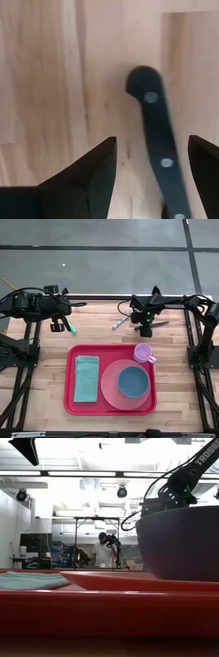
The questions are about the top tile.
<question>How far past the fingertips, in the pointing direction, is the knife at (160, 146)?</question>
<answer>About 0.8 cm along the axis.</answer>
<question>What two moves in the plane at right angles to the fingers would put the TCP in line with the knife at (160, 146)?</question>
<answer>Translate 0.6 cm to the right and 0.7 cm down.</answer>
